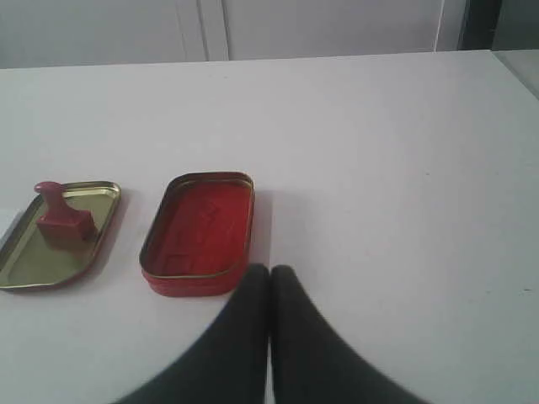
Q1. What lateral offset separates the stamp at (61, 217) from the gripper's fingertips (metres)? Round it.
A1. 0.19 meters to the left

Q2. How far forward is the stamp at (61, 217), measured from the fingertips along where the gripper points (metres)? Round it.
A2. 0.25 meters

